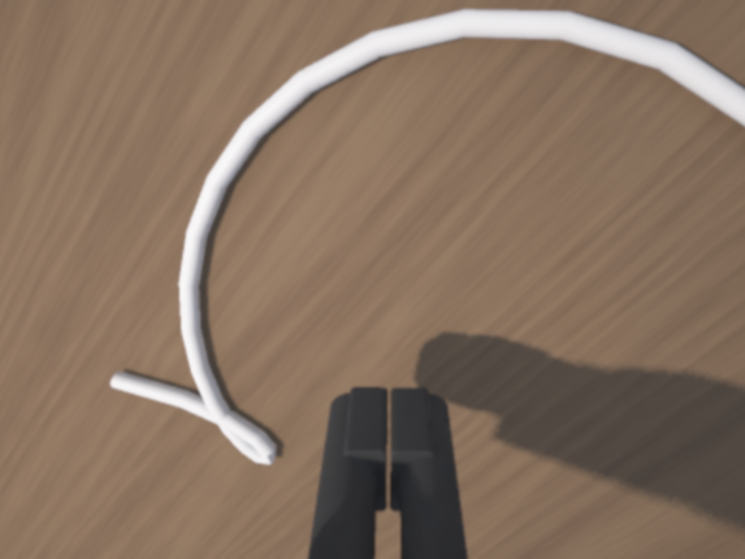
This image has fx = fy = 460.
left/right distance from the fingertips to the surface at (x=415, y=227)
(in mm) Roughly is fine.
8 millimetres to the right
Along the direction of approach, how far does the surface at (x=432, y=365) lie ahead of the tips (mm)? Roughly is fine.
28 millimetres
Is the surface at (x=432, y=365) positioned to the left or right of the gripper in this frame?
Right
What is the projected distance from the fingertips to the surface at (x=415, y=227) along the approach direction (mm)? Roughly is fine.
39 millimetres
